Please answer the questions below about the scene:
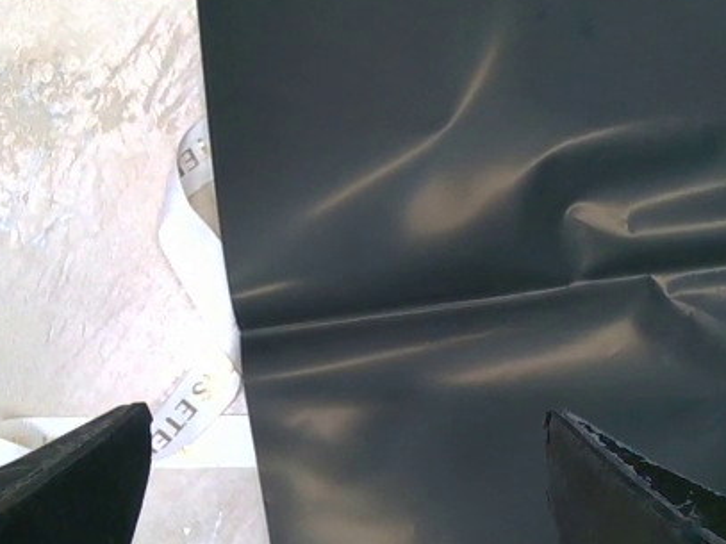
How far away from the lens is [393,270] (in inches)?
12.42

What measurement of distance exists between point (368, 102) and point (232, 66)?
2.52 inches

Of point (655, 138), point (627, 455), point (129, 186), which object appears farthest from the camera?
point (129, 186)

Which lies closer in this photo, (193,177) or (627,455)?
(627,455)

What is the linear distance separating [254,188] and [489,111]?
111 millimetres

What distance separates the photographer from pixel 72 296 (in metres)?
0.332

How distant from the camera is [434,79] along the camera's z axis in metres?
0.314

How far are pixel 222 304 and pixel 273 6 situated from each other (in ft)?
0.449

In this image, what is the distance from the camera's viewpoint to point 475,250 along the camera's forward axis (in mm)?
313

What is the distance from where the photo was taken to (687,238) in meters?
0.307

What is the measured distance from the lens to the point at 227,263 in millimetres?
319

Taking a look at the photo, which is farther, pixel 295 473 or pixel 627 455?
pixel 295 473

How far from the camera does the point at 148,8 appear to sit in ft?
1.069

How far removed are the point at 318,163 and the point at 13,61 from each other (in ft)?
0.499

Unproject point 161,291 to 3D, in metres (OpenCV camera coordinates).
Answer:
(-0.094, 0.009, 0.328)

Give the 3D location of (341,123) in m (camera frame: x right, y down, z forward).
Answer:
(-0.010, -0.066, 0.317)

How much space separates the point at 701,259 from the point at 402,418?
153mm

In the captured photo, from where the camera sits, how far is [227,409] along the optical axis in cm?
32.6

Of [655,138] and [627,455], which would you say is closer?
[627,455]

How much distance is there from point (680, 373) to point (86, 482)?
0.271 metres

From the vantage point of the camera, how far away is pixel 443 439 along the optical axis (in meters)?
0.316

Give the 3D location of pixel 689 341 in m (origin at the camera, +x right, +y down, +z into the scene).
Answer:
(0.147, 0.031, 0.308)

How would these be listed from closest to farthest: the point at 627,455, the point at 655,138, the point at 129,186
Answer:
1. the point at 627,455
2. the point at 655,138
3. the point at 129,186
